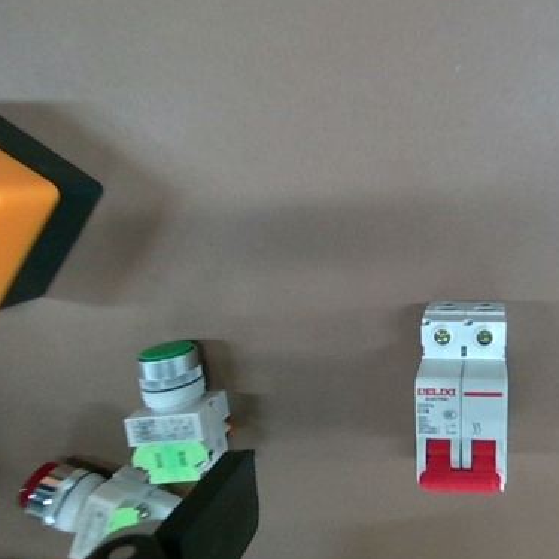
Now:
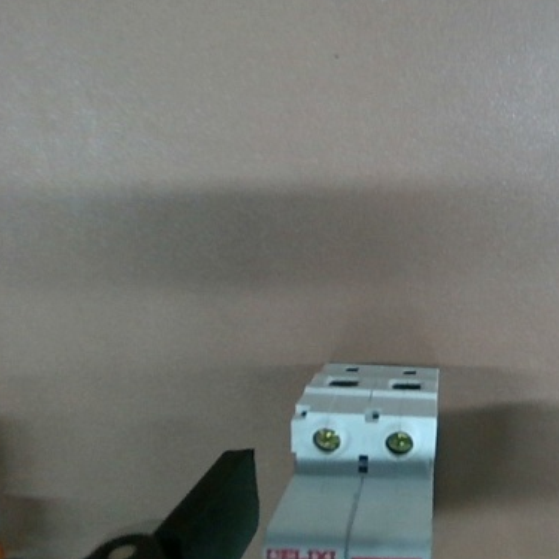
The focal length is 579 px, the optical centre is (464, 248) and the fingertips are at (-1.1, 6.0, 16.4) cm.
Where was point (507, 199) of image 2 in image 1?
[543, 190]
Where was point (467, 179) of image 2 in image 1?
[516, 179]
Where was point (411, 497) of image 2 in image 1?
[494, 364]
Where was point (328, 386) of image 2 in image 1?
[438, 310]
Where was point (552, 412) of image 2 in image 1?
out of view
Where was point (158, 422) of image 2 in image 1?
[326, 343]
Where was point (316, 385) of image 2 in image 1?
[431, 309]
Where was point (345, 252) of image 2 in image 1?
[440, 230]
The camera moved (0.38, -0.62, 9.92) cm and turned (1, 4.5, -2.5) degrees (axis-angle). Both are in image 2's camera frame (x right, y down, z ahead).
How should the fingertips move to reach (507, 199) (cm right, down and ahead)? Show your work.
In image 1: (543, 190)
Lens distortion: small
Without the rotation = (543, 190) rotated by (-1, -4.5, 2.5) degrees = (499, 203)
Parallax in x = 499 − 507 = -8 px, too small to triangulate
Depth ≈ 17.7 cm
Right of the camera = (x − centre x) × depth / focal length = (507 − 464) × 17.7 / 579 = 1.3 cm
Down from the camera = (y − centre y) × depth / focal length = (199 − 248) × 17.7 / 579 = -1.5 cm
Offset = (right, down, depth) − fingertips = (1.3, -1.5, 17.7) − (-1.1, 6.0, 16.4) = (2.4, -7.5, 1.3) cm
Between the fingers? no
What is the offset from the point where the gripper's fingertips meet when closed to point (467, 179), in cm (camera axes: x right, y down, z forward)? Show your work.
In image 1: (516, 179)
Lens distortion: small
Without the rotation = (516, 179) rotated by (-1, -4.5, 2.5) degrees = (473, 191)
Parallax in y = 191 − 179 = 12 px
Pixels from centre = 191 − 248 = -57 px
Depth = (focal length × move down − pixels from centre × move ahead) / parallax = (579 × (-0.62) − (-57) × 9.92) / 12 = (-358.98 − (-565.44)) / 12 = 206.46 / 12 = 17.2 cm
Right of the camera = (x − centre x) × depth / focal length = (467 − 464) × 17.2 / 579 = 0.1 cm
Down from the camera = (y − centre y) × depth / focal length = (179 − 248) × 17.2 / 579 = -2.0 cm
Offset = (right, down, depth) − fingertips = (0.1, -2.0, 17.2) − (-1.1, 6.0, 16.4) = (1.2, -8.0, 0.8) cm
Between the fingers? no
